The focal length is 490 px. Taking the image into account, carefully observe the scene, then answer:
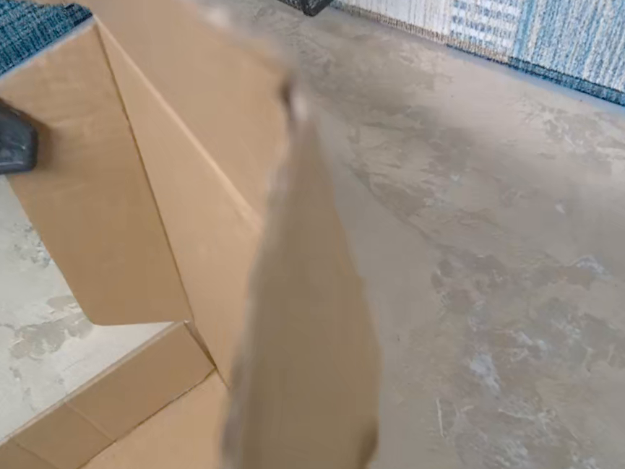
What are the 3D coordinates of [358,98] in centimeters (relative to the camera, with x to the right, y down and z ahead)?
(4.2, -11.3, 44.5)

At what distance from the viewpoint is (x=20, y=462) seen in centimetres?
25.1

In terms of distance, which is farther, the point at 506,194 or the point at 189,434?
the point at 506,194

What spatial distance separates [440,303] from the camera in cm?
31.1

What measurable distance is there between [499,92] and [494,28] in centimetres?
7.6

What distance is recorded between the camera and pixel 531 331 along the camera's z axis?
0.291 meters

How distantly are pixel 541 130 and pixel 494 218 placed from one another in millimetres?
97

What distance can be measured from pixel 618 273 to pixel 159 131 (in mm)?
289

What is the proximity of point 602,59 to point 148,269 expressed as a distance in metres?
0.403

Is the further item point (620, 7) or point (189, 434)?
point (620, 7)

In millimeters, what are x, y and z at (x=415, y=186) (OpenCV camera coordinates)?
(79, -33, 373)

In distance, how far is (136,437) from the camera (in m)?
0.282

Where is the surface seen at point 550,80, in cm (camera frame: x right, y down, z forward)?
(21.5, -12.8, 44.0)

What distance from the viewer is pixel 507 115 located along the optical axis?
0.405 m

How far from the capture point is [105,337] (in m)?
0.332

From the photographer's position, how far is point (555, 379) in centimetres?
27.2

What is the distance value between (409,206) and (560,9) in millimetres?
215

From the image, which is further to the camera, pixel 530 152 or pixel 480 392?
pixel 530 152

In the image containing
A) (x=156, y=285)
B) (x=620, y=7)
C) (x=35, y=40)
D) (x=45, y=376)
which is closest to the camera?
(x=156, y=285)

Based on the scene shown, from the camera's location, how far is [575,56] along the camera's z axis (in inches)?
16.85

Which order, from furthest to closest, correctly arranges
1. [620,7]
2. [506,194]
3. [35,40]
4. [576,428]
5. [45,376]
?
[35,40] → [620,7] → [506,194] → [45,376] → [576,428]

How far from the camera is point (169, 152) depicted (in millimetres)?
163

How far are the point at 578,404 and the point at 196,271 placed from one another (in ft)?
0.710
